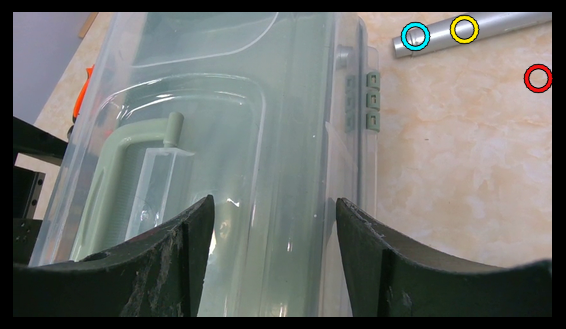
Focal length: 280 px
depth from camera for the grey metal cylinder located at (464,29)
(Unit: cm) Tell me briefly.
It's about 32.3 cm away.
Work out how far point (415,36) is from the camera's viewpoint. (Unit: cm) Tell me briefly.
Roughly 33.6 cm.
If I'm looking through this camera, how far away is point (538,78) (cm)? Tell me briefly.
Somewhere near 29.9 cm.
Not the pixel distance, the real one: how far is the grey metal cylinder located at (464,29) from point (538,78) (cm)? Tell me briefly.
The distance is about 9.4 cm.
